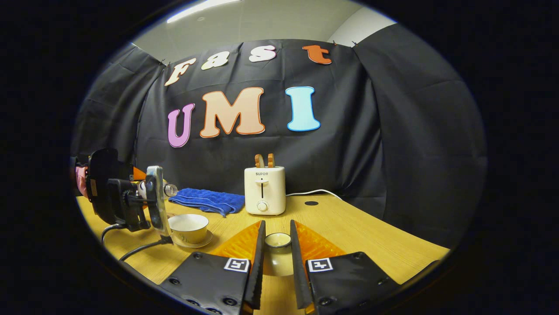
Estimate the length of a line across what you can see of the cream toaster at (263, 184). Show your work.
True span ≈ 13.6 cm
Endpoints: (244, 185), (285, 184)
Apparent span = √((285 − 244)² + (185 − 184)²) = 41 px
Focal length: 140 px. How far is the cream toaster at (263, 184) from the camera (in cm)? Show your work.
Distance = focal length × true span / apparent span = 140 × 13.6 / 41 = 46.4 cm
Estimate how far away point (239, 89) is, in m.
0.731
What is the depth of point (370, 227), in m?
0.268
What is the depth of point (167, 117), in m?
0.707
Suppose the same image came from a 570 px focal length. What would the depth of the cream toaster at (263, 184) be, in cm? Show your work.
Distance = focal length × true span / apparent span = 570 × 13.6 / 41 = 189.1 cm
